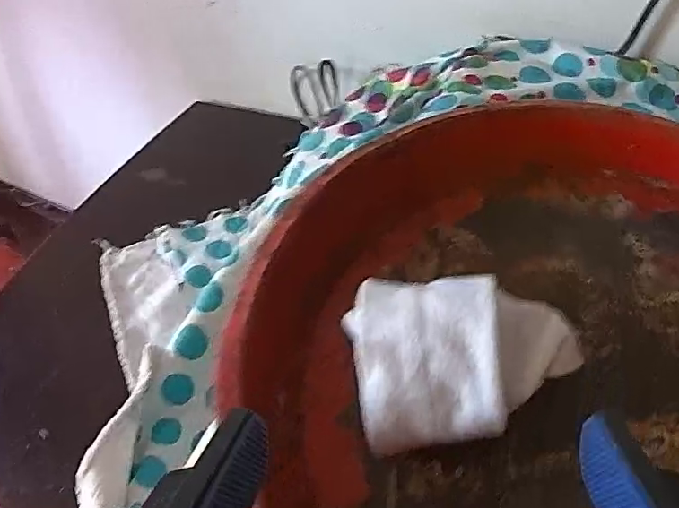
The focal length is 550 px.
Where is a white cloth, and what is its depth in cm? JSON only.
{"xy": [448, 357], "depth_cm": 18.4}
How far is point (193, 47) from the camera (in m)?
0.589
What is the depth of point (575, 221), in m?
0.288
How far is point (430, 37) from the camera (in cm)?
48.3
